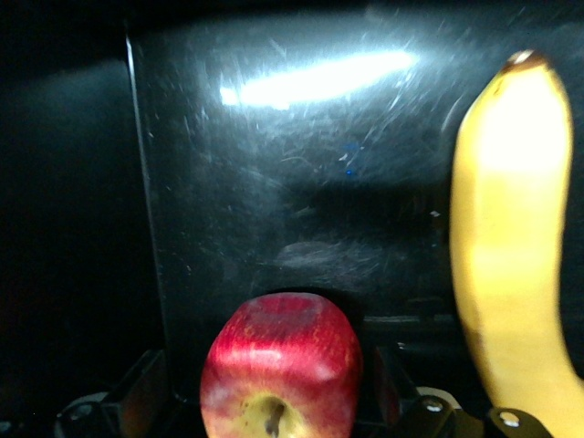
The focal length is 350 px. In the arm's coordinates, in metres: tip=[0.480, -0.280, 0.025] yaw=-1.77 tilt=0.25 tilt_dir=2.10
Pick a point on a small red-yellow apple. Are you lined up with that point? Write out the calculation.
Small red-yellow apple: at (282, 372)
Going straight down, the gripper lands at: (272, 356)
Error right in the image ≈ 0.013 m
Error up in the image ≈ 0.018 m (measured parallel to the ground, though from here the point appears below the landing spot)
Image right, in the arm's axes = (cos(yaw), sin(yaw)) = (cos(-1.77), sin(-1.77)) = (-0.198, -0.980)
Image up, in the arm's axes = (-sin(yaw), cos(yaw)) = (0.980, -0.198)
Move = error right × image right + error up × image up = 0.013 × (-0.198, -0.980) + 0.018 × (0.980, -0.198) = (0.015, -0.016) m
Target = tip + move = (0.480, -0.280) + (0.015, -0.016) = (0.495, -0.296) m
Length of the move = √(0.015² + (-0.016)²) = 0.022 m
Lined up (within 0.02 m)? 0.022 ≥ 0.02, so no
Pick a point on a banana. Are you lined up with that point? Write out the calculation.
Banana: at (511, 246)
Going straight down, the gripper lands at: (272, 356)
Error right in the image ≈ 0.093 m
Error up in the image ≈ 0.059 m
Image right, in the arm's axes = (cos(yaw), sin(yaw)) = (cos(-1.77), sin(-1.77)) = (-0.198, -0.980)
Image up, in the arm's axes = (-sin(yaw), cos(yaw)) = (0.980, -0.198)
Move = error right × image right + error up × image up = 0.093 × (-0.198, -0.980) + 0.059 × (0.980, -0.198) = (0.039, -0.103) m
Target = tip + move = (0.480, -0.280) + (0.039, -0.103) = (0.519, -0.383) m
Length of the move = √(0.039² + (-0.103)²) = 0.110 m
Lined up (within 0.02 m)? 0.110 ≥ 0.02, so no
